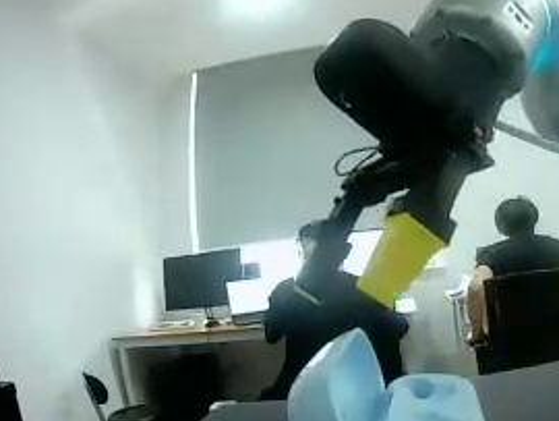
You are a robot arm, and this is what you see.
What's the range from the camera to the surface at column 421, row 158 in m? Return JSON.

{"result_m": 0.25}

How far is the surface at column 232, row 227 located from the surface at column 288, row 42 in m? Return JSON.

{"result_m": 1.26}

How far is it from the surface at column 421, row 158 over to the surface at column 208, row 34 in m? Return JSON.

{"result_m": 2.65}

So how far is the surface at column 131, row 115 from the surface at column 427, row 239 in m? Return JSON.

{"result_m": 2.90}

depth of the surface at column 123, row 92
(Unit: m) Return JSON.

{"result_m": 2.70}

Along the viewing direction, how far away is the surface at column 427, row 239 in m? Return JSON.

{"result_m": 0.18}

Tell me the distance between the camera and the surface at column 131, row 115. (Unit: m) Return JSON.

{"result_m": 2.79}

